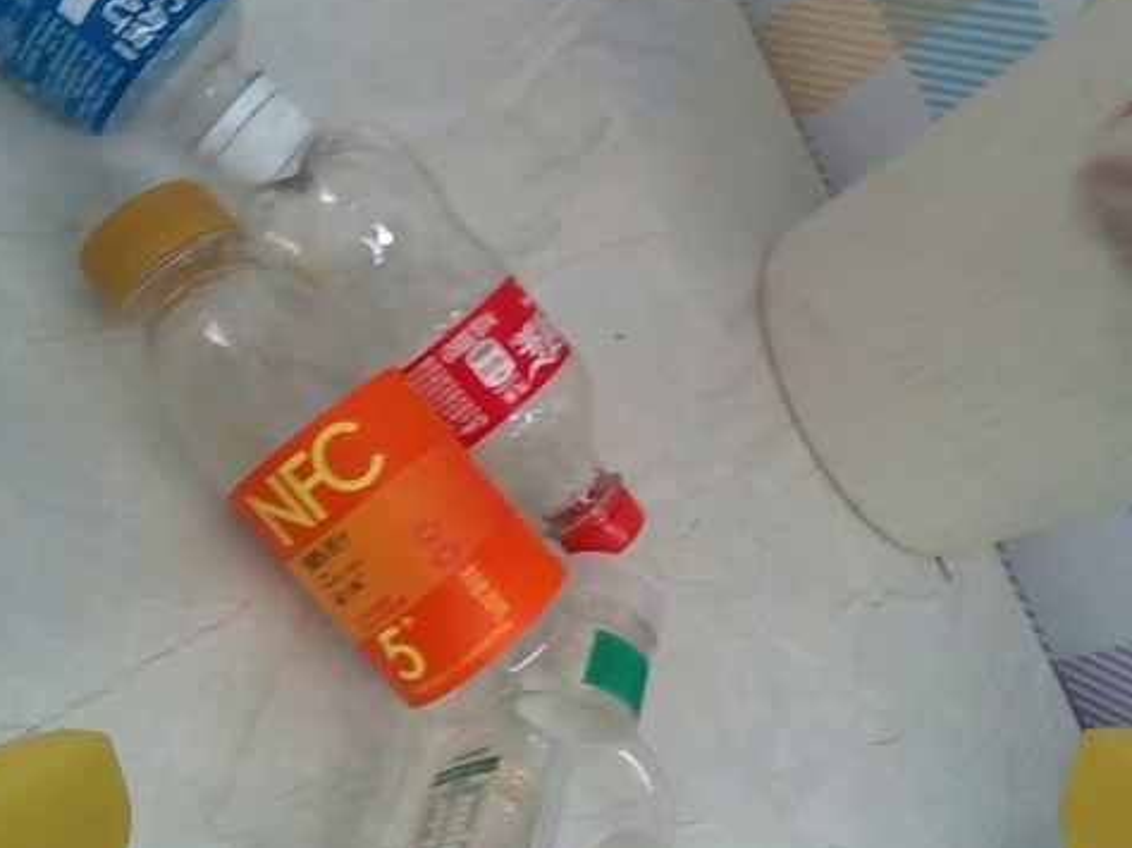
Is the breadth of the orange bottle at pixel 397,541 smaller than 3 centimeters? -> No
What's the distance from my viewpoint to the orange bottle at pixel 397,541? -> Roughly 23.0 centimeters
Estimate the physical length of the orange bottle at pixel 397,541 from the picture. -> Roughly 14.5 centimeters
